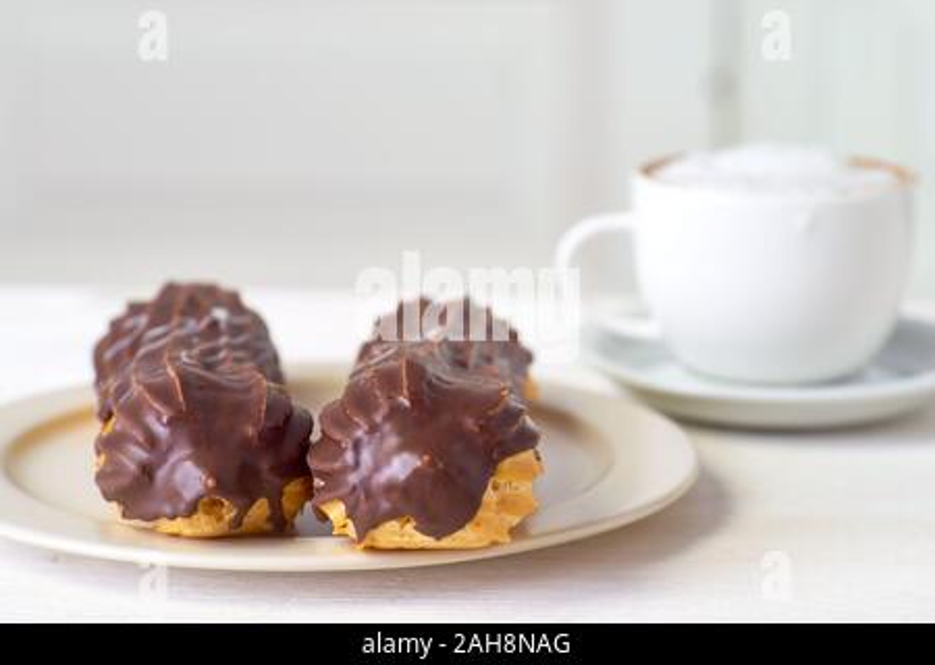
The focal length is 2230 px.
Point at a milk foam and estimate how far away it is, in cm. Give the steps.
Position in the image: (773, 171)
Endpoints: (655, 171), (898, 179)
Size in the image = √((898 − 655)² + (179 − 171)²) = 243 px
True size ≈ 8.1 cm
Depth = focal length × true size ÷ size in the image = 2230 × 8.1 ÷ 243 = 74.3 cm
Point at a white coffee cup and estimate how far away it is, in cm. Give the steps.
Position in the image: (761, 275)
Endpoints: (557, 262), (902, 283)
Size in the image = √((902 − 557)² + (283 − 262)²) = 346 px
True size ≈ 11.3 cm
Depth = focal length × true size ÷ size in the image = 2230 × 11.3 ÷ 346 = 72.8 cm
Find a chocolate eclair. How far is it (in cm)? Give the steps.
Position in the image: (198, 418)
Endpoints: (156, 296), (239, 533)
Size in the image = √((239 − 156)² + (533 − 296)²) = 251 px
True size ≈ 6.7 cm
Depth = focal length × true size ÷ size in the image = 2230 × 6.7 ÷ 251 = 59.5 cm
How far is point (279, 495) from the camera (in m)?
0.59
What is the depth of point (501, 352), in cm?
66.7
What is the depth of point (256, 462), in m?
0.59
